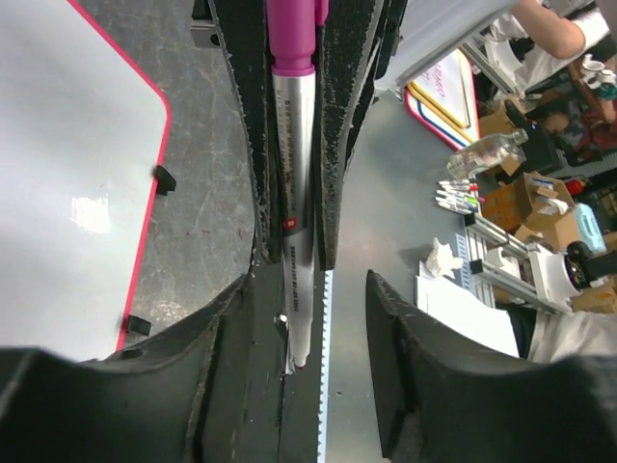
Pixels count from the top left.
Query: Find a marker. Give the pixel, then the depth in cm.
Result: column 291, row 174, 10.6 cm
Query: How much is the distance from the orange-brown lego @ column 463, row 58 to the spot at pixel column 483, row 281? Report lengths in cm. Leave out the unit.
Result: not found
